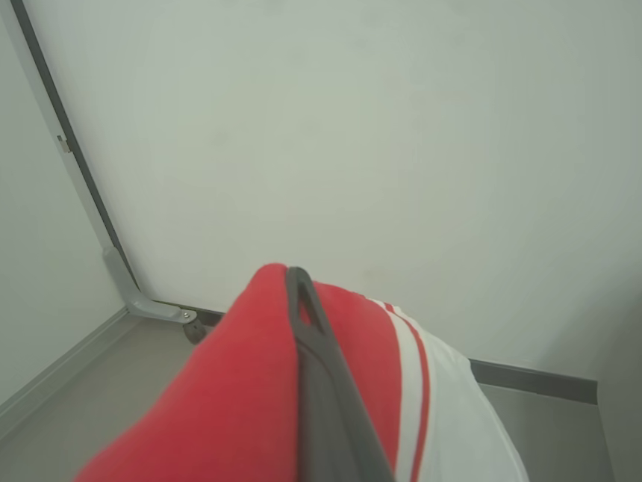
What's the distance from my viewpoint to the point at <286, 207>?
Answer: 66 cm.
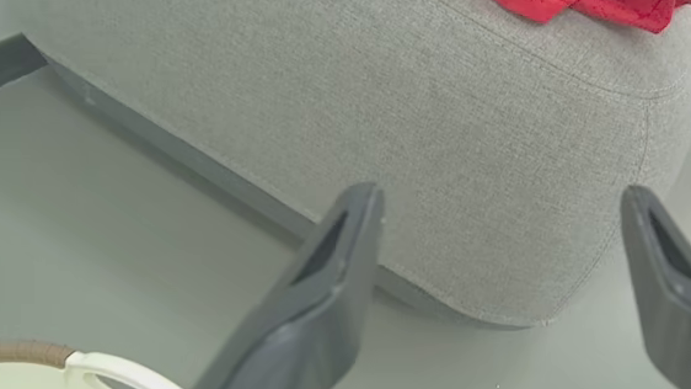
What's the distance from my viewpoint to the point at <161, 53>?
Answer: 48 cm.
